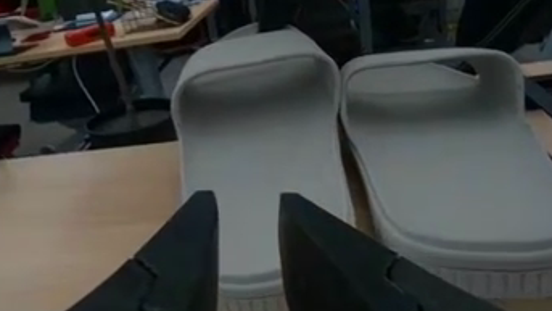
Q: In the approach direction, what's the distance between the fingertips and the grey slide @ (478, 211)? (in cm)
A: 8.8
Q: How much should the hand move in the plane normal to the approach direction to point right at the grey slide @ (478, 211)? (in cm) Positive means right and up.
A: (10.1, -4.6)
